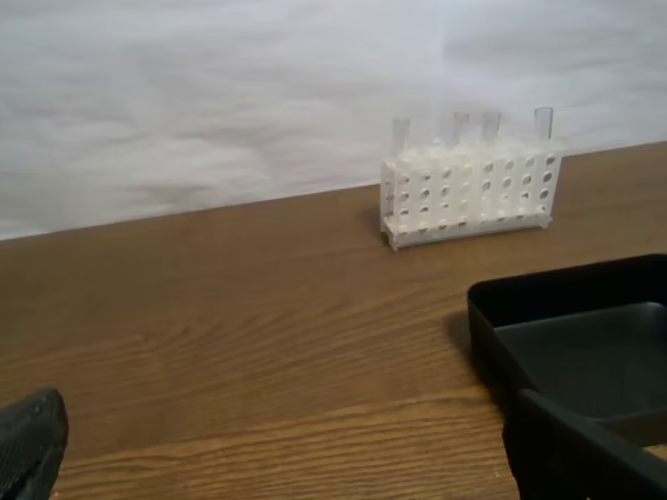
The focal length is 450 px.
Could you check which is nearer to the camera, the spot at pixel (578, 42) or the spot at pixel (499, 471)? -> the spot at pixel (499, 471)
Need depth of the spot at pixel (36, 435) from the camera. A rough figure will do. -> approximately 0.08 metres
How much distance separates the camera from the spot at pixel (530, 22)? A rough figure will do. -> approximately 0.60 metres
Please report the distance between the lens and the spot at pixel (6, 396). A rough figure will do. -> approximately 0.33 metres
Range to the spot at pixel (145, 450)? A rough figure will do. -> approximately 0.29 metres
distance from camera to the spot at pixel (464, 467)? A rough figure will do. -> approximately 0.28 metres
